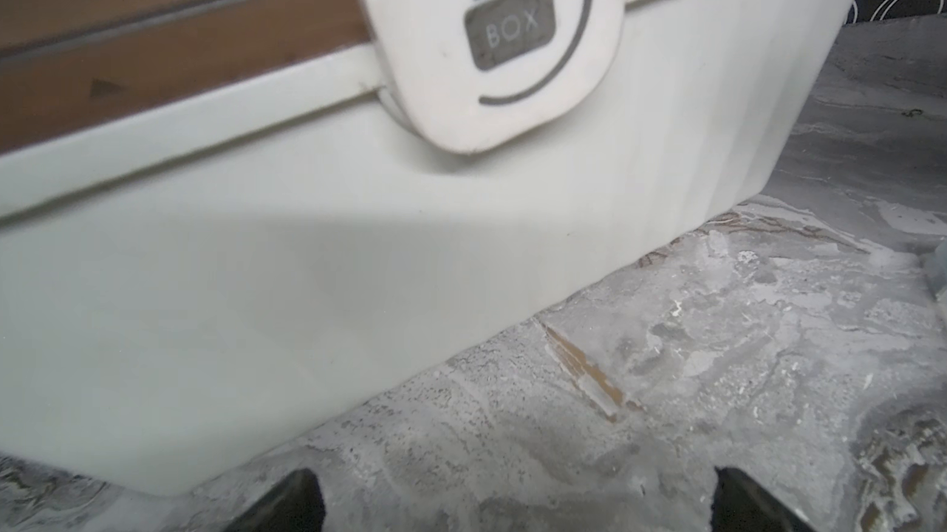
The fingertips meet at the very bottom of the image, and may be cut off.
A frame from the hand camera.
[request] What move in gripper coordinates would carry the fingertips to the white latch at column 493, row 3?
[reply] 0.5 centimetres left, then 9.4 centimetres up, then 2.4 centimetres forward
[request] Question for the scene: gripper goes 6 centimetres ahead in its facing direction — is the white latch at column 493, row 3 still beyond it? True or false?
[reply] false
